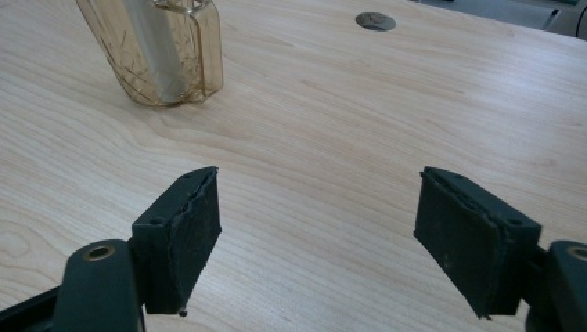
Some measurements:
The camera's distance to pixel (249, 270) comes out to 6.7 in.
Between pixel (78, 159) and pixel (490, 273), the one closer to the camera is pixel (490, 273).
From the viewpoint of this photo, pixel (335, 141) is 9.3 in away.
Pixel (238, 53) appears at a camera distance of 12.3 in.
Depth comparison of pixel (583, 166) and pixel (488, 282): the farther is pixel (583, 166).
The direct distance between pixel (488, 282) and pixel (490, 273) works out to 0.1 in.
Measured in 3D, the distance from pixel (583, 166) to pixel (335, 141) is 7.5 in.
